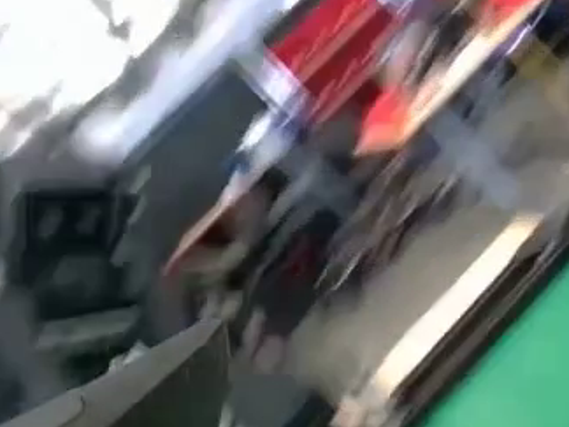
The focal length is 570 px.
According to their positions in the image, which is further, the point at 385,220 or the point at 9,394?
the point at 385,220

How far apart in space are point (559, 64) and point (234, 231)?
2.29 meters

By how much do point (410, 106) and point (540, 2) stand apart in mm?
694

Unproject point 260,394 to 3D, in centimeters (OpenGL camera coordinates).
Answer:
(-2.3, -18.7, -58.5)

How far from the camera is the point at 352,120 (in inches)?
141.11

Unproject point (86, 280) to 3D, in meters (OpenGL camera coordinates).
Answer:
(-0.095, -0.033, -0.287)

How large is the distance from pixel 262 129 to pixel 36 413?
3796mm

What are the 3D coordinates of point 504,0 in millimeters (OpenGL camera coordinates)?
(933, 898, -2351)

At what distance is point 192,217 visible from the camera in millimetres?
3933

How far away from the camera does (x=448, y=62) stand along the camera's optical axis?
242.8 centimetres

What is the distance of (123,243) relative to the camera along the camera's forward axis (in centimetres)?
30.1

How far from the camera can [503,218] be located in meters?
2.69

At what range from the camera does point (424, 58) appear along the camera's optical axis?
2.42 meters

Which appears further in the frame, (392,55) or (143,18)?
(143,18)

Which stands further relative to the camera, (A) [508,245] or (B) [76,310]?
(A) [508,245]

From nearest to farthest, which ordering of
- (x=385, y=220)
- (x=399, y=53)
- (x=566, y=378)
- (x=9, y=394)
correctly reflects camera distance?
(x=9, y=394), (x=566, y=378), (x=399, y=53), (x=385, y=220)

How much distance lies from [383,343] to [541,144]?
4.595 ft

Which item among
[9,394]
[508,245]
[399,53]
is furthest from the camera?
[399,53]

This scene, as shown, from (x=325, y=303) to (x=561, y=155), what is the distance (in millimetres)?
1725

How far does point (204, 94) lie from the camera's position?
12.624ft

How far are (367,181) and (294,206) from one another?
50.6 cm

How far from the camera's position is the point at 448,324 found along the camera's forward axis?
0.69 metres

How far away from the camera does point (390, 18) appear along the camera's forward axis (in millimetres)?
3630
